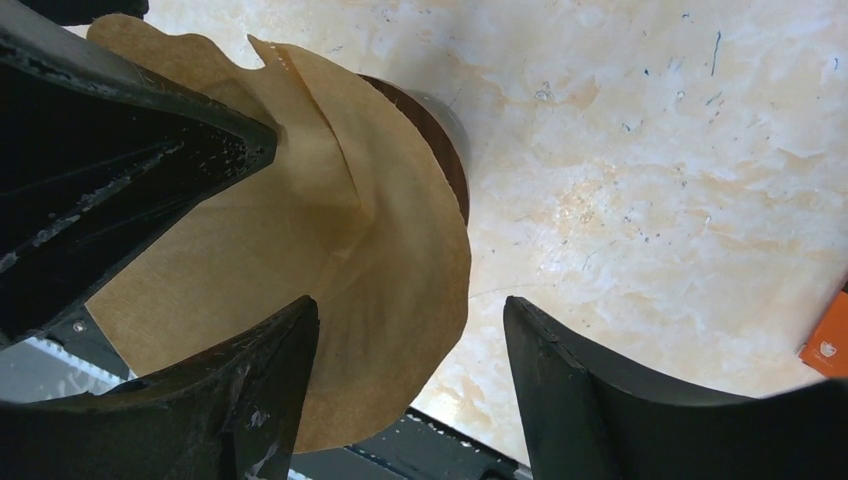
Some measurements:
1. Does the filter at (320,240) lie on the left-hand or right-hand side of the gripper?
left
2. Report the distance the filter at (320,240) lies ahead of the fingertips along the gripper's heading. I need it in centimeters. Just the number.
1.8
